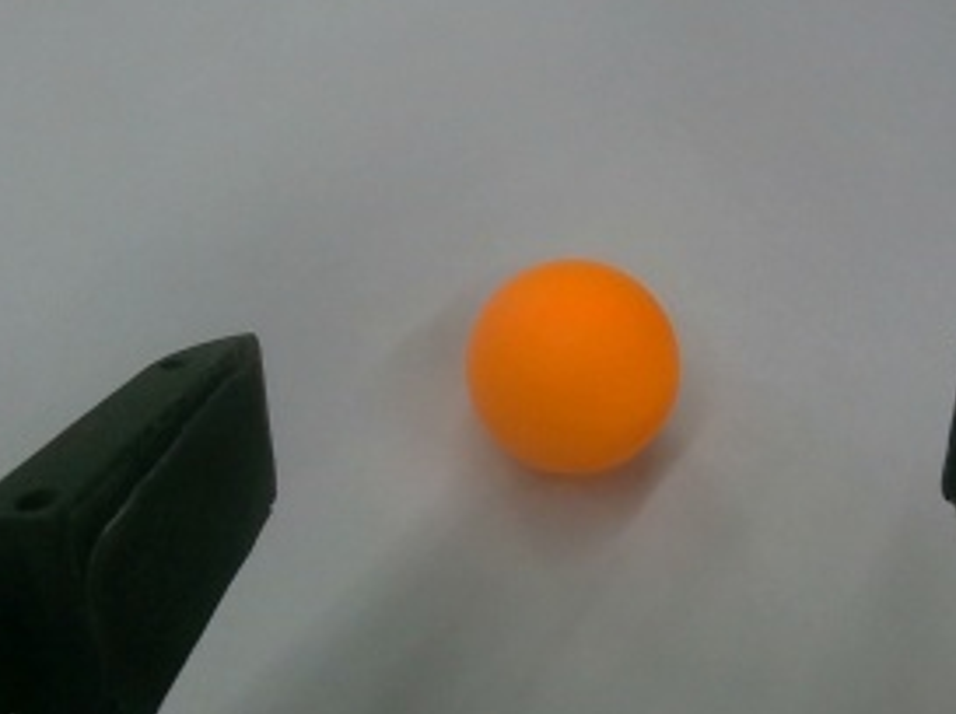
Operator: Is the breadth of the orange ball smaller than 1 in?
Robot: No
